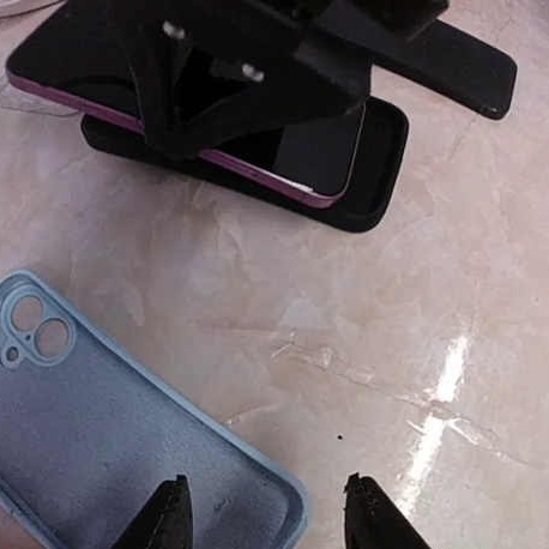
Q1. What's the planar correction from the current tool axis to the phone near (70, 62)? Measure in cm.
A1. Left by 7.3cm; up by 10.5cm

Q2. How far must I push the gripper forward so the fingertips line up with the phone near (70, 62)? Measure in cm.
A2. 9.4cm

